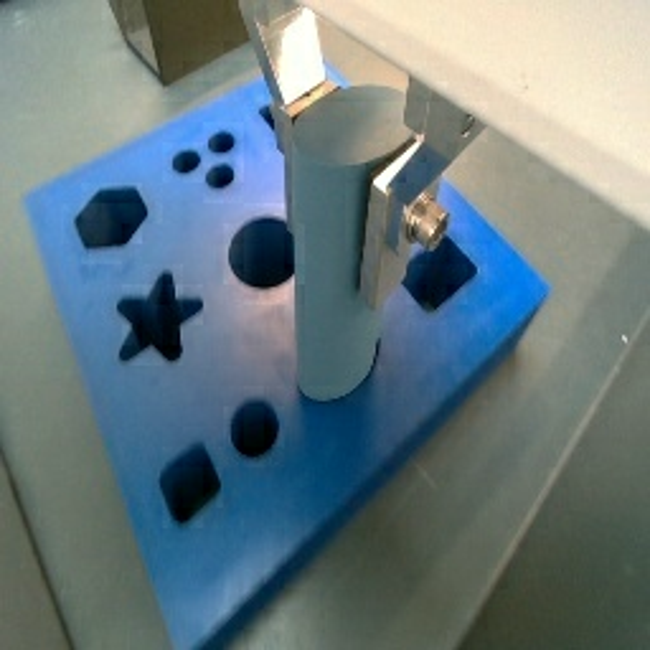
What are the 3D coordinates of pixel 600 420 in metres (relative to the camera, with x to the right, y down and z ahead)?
(0.169, 0.041, 0.235)

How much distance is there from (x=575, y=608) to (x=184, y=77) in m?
0.429

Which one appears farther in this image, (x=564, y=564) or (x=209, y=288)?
(x=209, y=288)

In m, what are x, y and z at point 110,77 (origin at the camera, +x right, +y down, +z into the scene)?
(-0.205, -0.186, 0.390)

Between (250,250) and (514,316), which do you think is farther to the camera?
(250,250)

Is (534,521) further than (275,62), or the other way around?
(534,521)

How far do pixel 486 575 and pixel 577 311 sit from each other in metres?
0.161

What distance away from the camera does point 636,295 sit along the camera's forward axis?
0.287 m

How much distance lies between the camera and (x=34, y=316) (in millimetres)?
267

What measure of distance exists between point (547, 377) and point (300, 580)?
0.181 m

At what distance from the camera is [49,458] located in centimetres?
22.6

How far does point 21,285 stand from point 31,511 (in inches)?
5.07

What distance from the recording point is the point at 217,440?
0.182 metres

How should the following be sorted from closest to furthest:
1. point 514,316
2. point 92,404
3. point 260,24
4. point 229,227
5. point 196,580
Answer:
point 260,24, point 196,580, point 92,404, point 514,316, point 229,227

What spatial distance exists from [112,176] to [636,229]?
1.288 ft

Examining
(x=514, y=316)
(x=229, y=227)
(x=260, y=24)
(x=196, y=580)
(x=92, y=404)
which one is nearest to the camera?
(x=260, y=24)

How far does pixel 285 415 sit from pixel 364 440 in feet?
0.124

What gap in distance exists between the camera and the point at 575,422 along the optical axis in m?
0.243

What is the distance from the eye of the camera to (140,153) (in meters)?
0.265

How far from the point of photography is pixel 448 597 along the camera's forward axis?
20.0 cm

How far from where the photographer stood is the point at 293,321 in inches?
8.29

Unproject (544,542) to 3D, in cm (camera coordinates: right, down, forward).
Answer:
(11.4, 8.0, 19.7)

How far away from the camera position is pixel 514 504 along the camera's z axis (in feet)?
0.724
